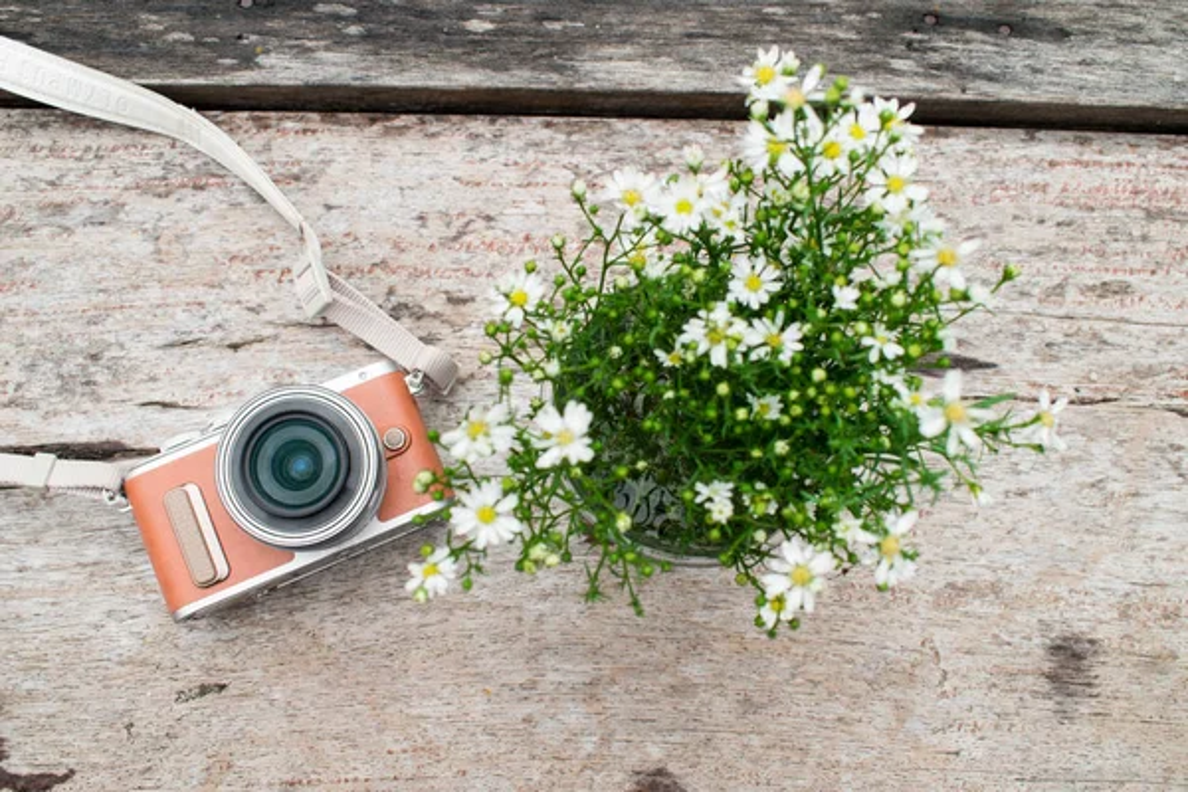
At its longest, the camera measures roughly 4.5 inches.
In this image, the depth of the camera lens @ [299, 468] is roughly 23.2 inches.
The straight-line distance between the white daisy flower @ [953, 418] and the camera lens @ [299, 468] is 10.1 inches.
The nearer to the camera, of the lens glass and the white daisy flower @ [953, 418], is the white daisy flower.
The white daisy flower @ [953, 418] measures 0.9 inches across.
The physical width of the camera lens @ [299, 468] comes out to 2.4 inches.
